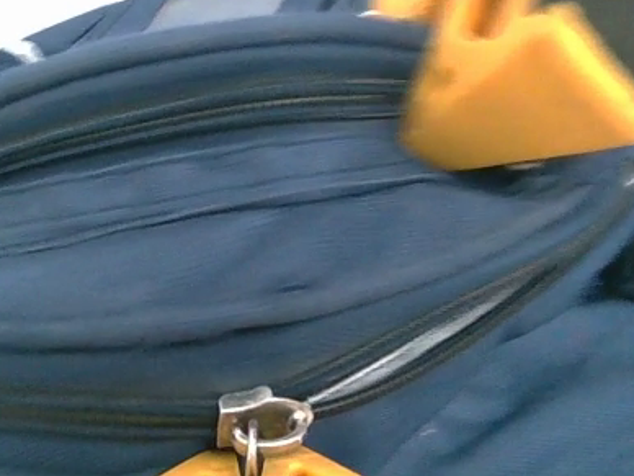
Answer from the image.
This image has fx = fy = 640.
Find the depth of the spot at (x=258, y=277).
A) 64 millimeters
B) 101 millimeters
B

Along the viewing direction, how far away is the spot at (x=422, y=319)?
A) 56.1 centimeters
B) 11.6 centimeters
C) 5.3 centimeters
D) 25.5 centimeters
B

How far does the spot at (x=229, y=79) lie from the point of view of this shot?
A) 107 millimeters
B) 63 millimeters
A

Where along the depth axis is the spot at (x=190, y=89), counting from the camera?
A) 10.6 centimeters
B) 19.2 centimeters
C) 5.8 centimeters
A

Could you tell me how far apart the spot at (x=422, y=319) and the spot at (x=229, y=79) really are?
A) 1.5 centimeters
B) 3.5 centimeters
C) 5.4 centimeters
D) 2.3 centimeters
C

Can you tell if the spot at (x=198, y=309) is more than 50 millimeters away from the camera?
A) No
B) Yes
B

